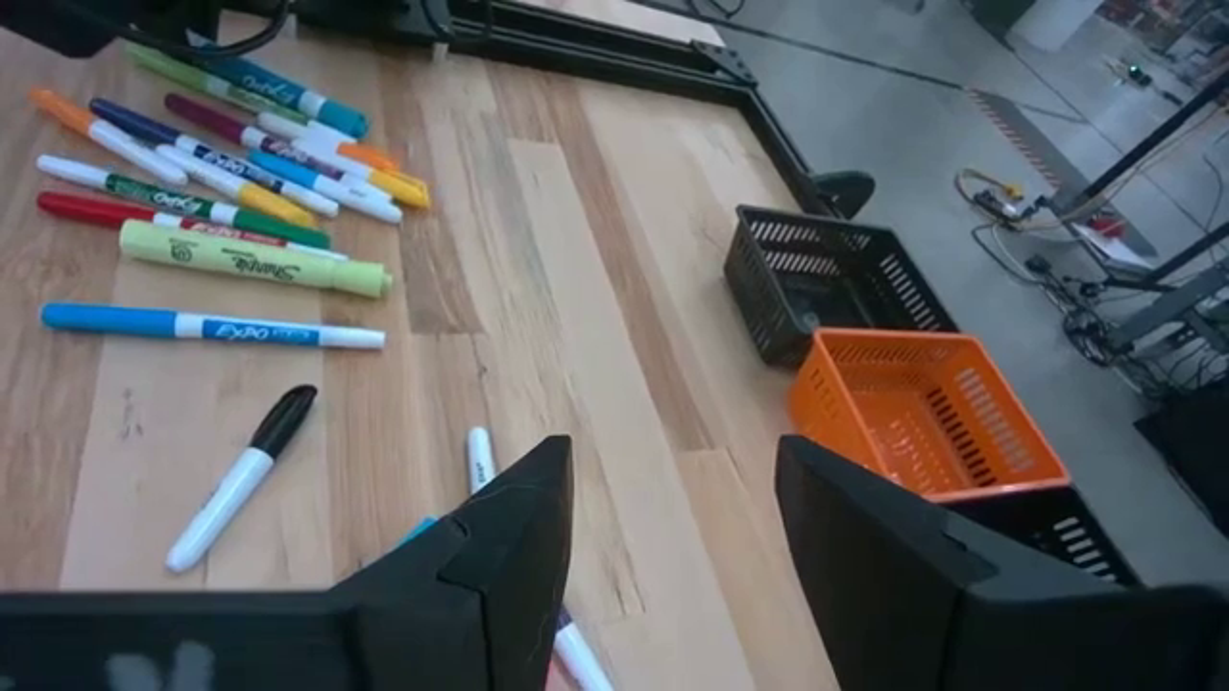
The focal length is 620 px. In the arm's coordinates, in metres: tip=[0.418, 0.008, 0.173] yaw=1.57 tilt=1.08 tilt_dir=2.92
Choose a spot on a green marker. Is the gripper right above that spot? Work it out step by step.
Green marker: at (189, 204)
Going straight down, the gripper lands at: (460, 672)
Gap right in the image ≈ -0.175 m
Gap up in the image ≈ 0.203 m
Image right, in the arm's axes = (cos(yaw), sin(yaw)) = (cos(1.57), sin(1.57)) = (0.001, 1.000)
Image up, in the arm's axes = (-sin(yaw), cos(yaw)) = (-1.000, 0.001)
Move = gap right × image right + gap up × image up = -0.175 × (0.001, 1.000) + 0.203 × (-1.000, 0.001) = (-0.203, -0.175) m
New position = tip + move = (0.418, 0.008) + (-0.203, -0.175) = (0.215, -0.167) m
Distance to move = √((-0.203)² + (-0.175)²) = 0.268 m
Lined up (within 0.02 m)? 0.268 ≥ 0.02, so no
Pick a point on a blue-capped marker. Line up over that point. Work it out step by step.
Blue-capped marker: at (66, 315)
Going straight down, the gripper lands at: (460, 672)
Gap right in the image ≈ -0.189 m
Gap up in the image ≈ 0.120 m
Image right, in the arm's axes = (cos(yaw), sin(yaw)) = (cos(1.57), sin(1.57)) = (0.001, 1.000)
Image up, in the arm's axes = (-sin(yaw), cos(yaw)) = (-1.000, 0.001)
Move = gap right × image right + gap up × image up = -0.189 × (0.001, 1.000) + 0.120 × (-1.000, 0.001) = (-0.120, -0.189) m
New position = tip + move = (0.418, 0.008) + (-0.120, -0.189) = (0.298, -0.181) m
Distance to move = √((-0.120)² + (-0.189)²) = 0.224 m
Already lined up (within 0.02 m)? 0.224 ≥ 0.02, so no
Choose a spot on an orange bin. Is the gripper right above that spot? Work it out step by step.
Orange bin: at (903, 400)
Going straight down, the gripper lands at: (460, 672)
Gap right in the image ≈ 0.287 m
Gap up in the image ≈ 0.199 m
Image right, in the arm's axes = (cos(yaw), sin(yaw)) = (cos(1.57), sin(1.57)) = (0.001, 1.000)
Image up, in the arm's axes = (-sin(yaw), cos(yaw)) = (-1.000, 0.001)
Move = gap right × image right + gap up × image up = 0.287 × (0.001, 1.000) + 0.199 × (-1.000, 0.001) = (-0.199, 0.287) m
New position = tip + move = (0.418, 0.008) + (-0.199, 0.287) = (0.219, 0.295) m
Distance to move = √((-0.199)² + 0.287²) = 0.349 m
Lined up (within 0.02 m)? 0.349 ≥ 0.02, so no
